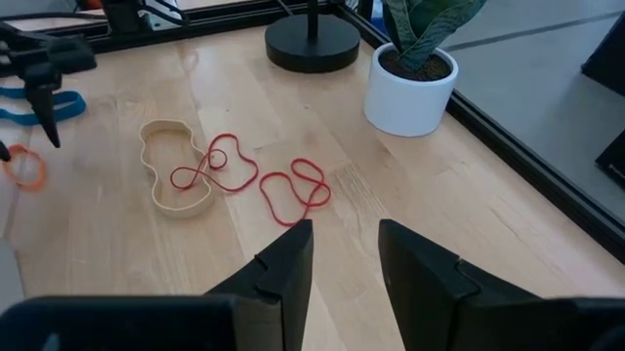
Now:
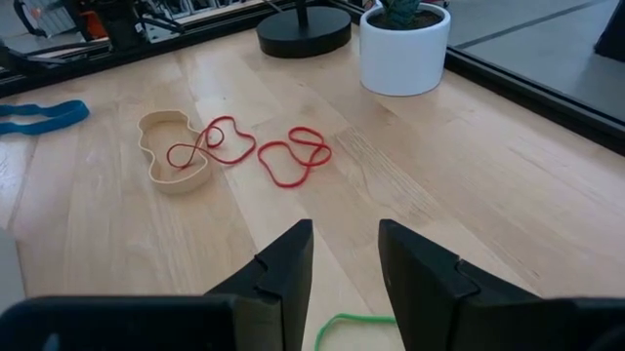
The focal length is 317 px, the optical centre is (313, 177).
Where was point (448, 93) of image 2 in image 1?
[444, 138]
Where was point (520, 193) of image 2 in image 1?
[494, 259]
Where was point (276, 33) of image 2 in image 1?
[285, 44]
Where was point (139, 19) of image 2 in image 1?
[142, 6]
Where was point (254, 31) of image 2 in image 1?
[261, 33]
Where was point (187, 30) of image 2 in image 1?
[192, 21]
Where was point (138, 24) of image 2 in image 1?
[141, 10]
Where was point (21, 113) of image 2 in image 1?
[12, 96]
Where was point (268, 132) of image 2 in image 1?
[270, 158]
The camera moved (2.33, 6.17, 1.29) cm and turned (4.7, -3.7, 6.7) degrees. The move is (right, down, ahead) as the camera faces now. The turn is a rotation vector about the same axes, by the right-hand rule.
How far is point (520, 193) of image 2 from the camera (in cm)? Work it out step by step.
Same point in image 1: (494, 259)
Lens distortion: small
Corrected for the turn = (494, 259) rotated by (-4.7, 3.7, -6.7) degrees = (537, 267)
Shift in y = 267 - 193 = 74 px
Pixels from centre = 267 - 177 = 90 px
Depth = (focal length · move down - pixels from centre · move ahead) / shift = (317 · 6.17 - 90 · 1.29) / 74 = (1955.89 - 116.1) / 74 = 1839.79 / 74 = 24.9 cm
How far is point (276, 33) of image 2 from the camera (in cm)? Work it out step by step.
Same point in image 1: (285, 44)
Lens distortion: small
Corrected for the turn = (285, 44) rotated by (-4.7, 3.7, -6.7) degrees = (293, 77)
Shift in y = 77 - 33 = 44 px
Pixels from centre = 77 - 177 = -100 px
Depth = (focal length · move down - pixels from centre · move ahead) / shift = (317 · 6.17 - (-100) · 1.29) / 44 = (1955.89 - (-129)) / 44 = 2084.89 / 44 = 47.4 cm
